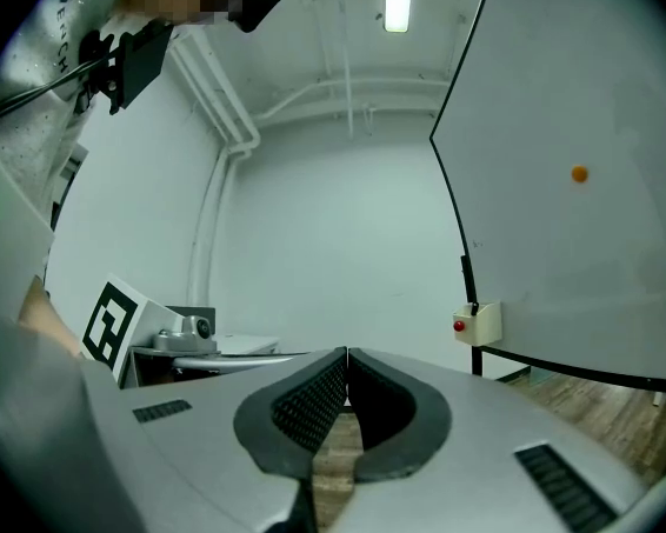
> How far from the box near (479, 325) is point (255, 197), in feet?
roughly 7.9 feet
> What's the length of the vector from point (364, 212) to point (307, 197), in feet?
Around 2.2 feet, point to point.
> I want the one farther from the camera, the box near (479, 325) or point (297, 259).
It's point (297, 259).
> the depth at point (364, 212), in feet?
It's roughly 6.0 feet from the lens.
